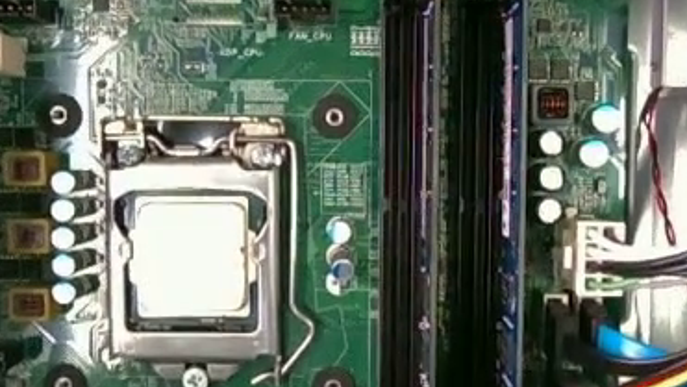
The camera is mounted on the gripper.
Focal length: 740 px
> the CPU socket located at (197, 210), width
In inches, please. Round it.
2 inches
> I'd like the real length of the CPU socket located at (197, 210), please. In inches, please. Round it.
3 inches
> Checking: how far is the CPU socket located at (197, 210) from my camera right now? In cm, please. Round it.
20 centimetres
